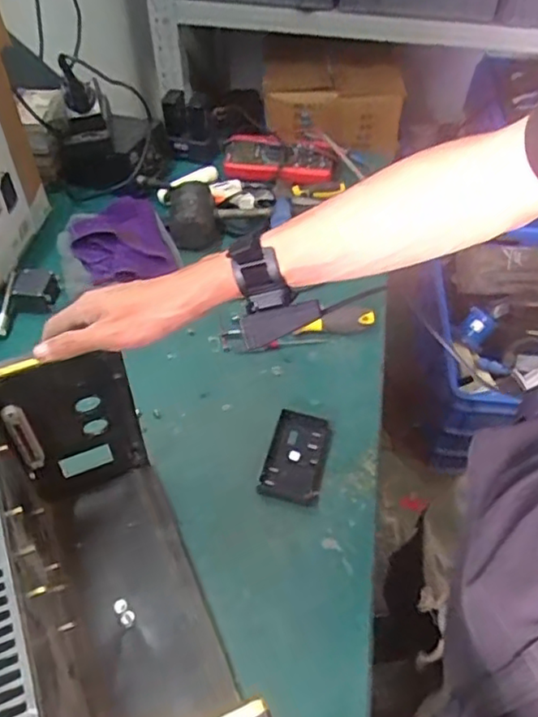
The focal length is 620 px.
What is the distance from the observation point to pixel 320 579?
0.647m

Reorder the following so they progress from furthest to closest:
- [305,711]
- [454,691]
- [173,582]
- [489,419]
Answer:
1. [489,419]
2. [173,582]
3. [305,711]
4. [454,691]

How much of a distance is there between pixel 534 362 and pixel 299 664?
1.055m

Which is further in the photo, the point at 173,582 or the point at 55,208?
the point at 55,208

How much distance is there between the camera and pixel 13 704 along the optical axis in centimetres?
54.6

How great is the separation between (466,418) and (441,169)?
978mm

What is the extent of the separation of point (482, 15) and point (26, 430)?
1.402 m

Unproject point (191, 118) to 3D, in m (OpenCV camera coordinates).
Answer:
(-0.129, -0.398, 1.027)

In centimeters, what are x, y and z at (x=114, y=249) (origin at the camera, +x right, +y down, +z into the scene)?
(-21.6, -15.3, 87.5)

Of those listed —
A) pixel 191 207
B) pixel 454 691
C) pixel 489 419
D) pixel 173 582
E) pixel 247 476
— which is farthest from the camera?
pixel 489 419

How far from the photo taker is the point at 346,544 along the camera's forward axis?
665 mm

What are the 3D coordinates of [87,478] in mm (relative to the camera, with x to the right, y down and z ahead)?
(-198, 131, 687)

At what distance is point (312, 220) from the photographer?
492mm

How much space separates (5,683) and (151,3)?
144.8 centimetres

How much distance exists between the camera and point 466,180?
44.4 centimetres

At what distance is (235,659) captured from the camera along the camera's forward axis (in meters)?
0.598

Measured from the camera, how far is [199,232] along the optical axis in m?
0.911

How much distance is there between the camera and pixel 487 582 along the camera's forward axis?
0.445 m

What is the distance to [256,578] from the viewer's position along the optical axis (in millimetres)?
645

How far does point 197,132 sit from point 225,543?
692 millimetres

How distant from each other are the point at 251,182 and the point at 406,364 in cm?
75.8

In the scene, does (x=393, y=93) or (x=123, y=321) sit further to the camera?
(x=393, y=93)

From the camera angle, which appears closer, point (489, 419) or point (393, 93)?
point (489, 419)
